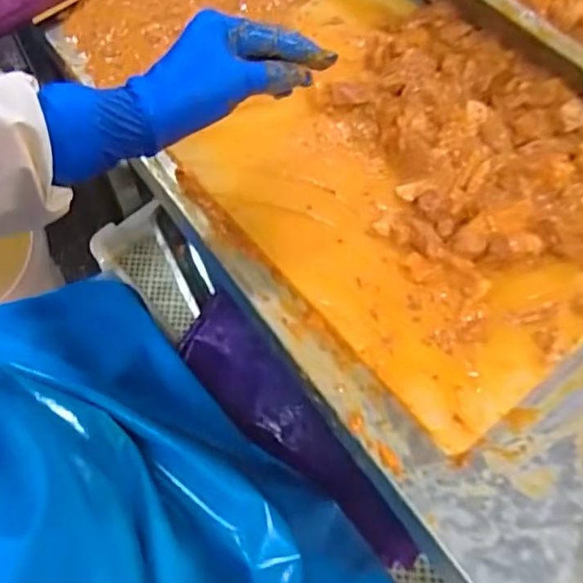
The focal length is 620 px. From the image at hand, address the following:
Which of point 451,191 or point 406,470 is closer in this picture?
point 406,470

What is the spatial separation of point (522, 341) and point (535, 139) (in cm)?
16.0

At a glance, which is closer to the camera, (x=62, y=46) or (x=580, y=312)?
(x=580, y=312)

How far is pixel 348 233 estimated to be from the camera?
492 millimetres

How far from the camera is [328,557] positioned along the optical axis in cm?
68.5

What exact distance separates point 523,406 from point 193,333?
1.760 ft

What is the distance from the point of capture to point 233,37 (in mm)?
396

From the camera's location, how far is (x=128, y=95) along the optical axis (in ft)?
1.231

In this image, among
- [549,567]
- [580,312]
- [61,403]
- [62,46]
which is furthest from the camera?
[62,46]

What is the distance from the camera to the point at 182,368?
784mm

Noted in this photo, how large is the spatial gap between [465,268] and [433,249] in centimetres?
2.6

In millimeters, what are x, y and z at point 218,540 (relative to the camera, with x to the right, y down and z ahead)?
(-71, 221, 582)

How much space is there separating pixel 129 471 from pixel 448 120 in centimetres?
39.3

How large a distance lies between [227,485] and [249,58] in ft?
1.305

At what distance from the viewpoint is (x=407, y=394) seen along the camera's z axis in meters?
0.444

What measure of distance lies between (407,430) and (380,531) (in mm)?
520

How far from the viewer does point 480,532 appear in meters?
0.425

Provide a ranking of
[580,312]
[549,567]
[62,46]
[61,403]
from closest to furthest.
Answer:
[549,567] → [580,312] → [61,403] → [62,46]

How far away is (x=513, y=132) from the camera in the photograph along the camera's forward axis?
51.3cm

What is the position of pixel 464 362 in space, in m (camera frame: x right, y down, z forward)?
(0.113, 0.045, 0.452)

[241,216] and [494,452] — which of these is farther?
[241,216]

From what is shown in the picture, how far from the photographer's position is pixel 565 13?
598 millimetres

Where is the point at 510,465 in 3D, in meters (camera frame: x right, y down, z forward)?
(0.137, 0.109, 0.441)
